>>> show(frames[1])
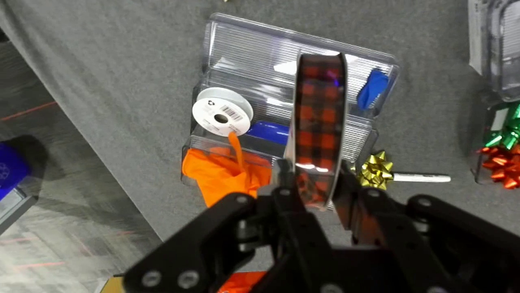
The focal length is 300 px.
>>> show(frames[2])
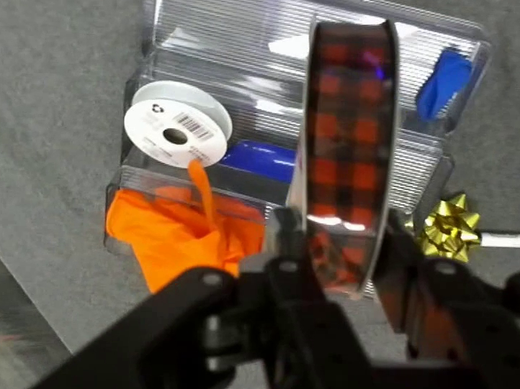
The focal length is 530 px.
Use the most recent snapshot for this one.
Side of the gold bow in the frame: right.
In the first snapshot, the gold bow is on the right.
